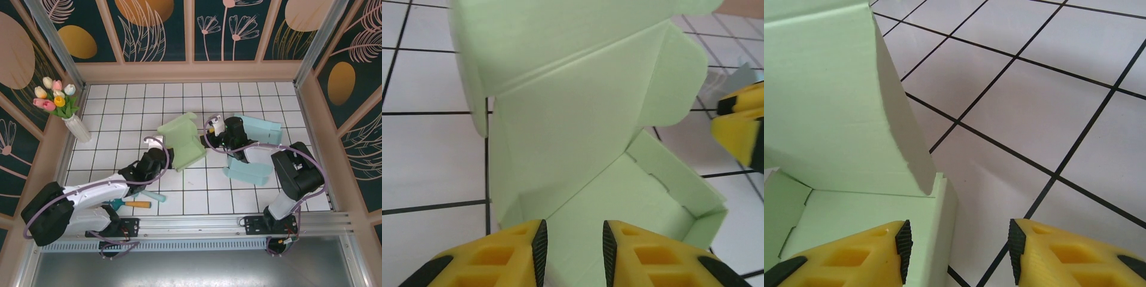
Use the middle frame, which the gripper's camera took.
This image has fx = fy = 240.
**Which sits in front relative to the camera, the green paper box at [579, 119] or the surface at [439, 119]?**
green paper box at [579, 119]

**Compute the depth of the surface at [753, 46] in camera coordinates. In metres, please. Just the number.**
0.494

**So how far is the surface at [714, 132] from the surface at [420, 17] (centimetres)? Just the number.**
38.2

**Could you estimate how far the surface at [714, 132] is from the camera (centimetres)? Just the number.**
18.6

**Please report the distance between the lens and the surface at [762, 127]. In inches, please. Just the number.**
5.9

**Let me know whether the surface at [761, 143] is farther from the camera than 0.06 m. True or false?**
true

